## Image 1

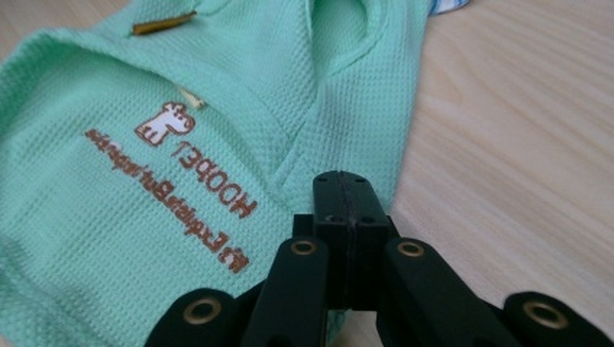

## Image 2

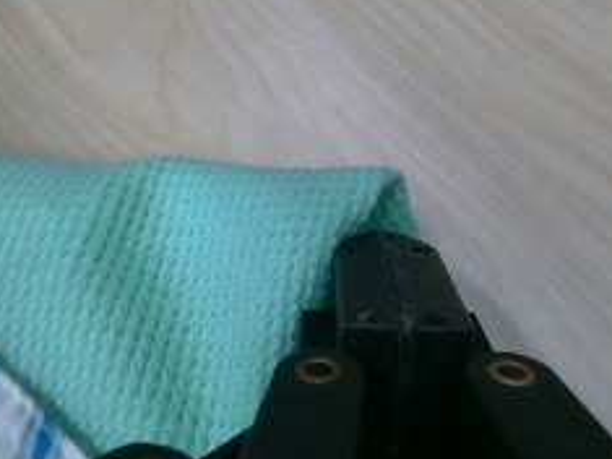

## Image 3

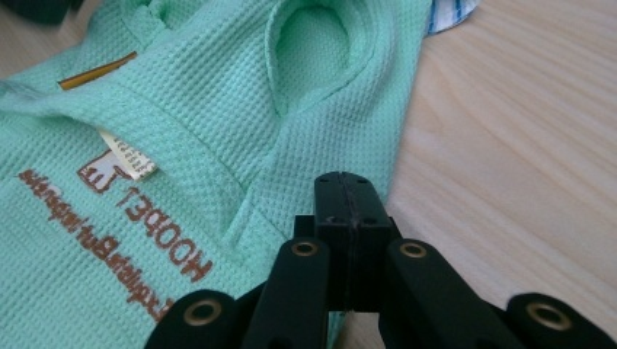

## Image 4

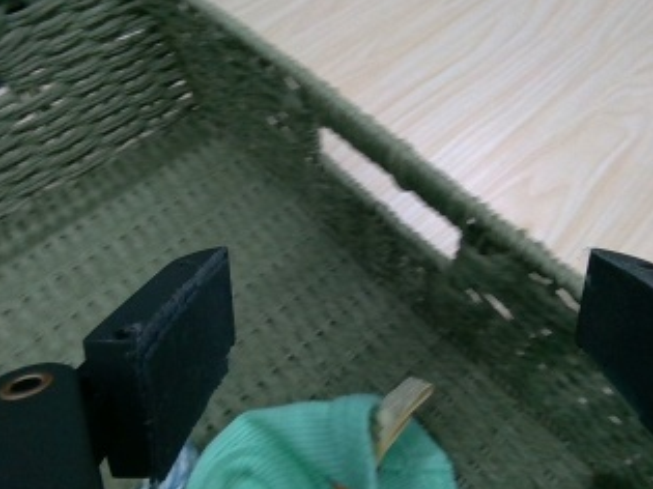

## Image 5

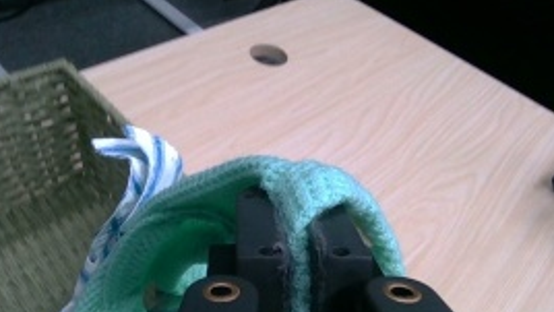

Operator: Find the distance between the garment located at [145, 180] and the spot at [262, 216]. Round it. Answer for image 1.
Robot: From the garment located at [145, 180] to the spot at [262, 216] it is 6 cm.
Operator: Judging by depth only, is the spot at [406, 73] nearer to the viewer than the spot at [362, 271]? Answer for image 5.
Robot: No
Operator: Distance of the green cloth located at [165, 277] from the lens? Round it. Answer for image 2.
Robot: The range from the camera to the green cloth located at [165, 277] is 9 cm.
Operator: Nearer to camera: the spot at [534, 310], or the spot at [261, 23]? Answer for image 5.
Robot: Between the spot at [534, 310] and the spot at [261, 23], the one that comes first in depth is the spot at [534, 310].
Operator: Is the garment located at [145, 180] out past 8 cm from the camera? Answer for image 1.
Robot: Yes
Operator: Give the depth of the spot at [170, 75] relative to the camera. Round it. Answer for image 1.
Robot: The range from the camera to the spot at [170, 75] is 13 cm.
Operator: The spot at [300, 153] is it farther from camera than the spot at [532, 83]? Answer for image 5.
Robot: No
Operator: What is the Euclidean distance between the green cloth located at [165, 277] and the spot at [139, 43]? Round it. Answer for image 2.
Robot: The distance of the green cloth located at [165, 277] from the spot at [139, 43] is about 8 cm.
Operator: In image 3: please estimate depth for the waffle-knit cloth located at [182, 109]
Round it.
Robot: The range from the camera to the waffle-knit cloth located at [182, 109] is 10 cm.
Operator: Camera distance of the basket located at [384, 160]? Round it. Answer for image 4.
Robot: The camera depth at the basket located at [384, 160] is 16 cm.
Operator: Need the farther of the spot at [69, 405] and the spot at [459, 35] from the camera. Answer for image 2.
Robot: Of the spot at [69, 405] and the spot at [459, 35], the more remote from the camera is the spot at [459, 35].
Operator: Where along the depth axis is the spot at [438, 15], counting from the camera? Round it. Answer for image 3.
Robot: The distance from the camera to the spot at [438, 15] is 15 cm.
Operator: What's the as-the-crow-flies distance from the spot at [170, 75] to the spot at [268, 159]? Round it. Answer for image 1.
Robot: The spot at [170, 75] and the spot at [268, 159] are 6 cm apart.
